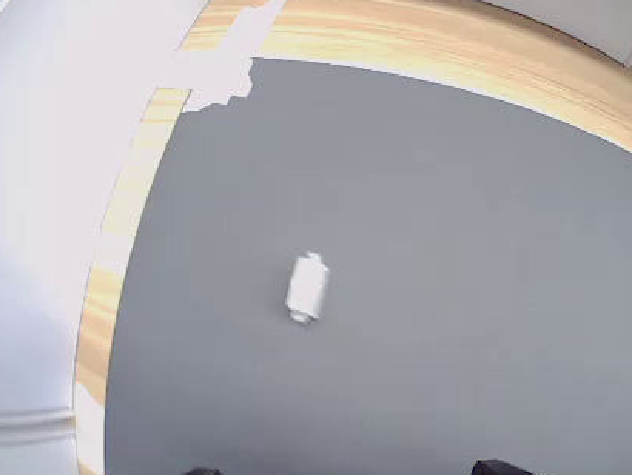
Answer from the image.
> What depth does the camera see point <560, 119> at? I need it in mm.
220 mm
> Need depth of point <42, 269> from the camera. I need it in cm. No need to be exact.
19 cm
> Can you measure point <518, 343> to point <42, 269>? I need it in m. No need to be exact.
0.26 m
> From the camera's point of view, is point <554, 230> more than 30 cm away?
no
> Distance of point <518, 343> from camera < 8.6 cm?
no
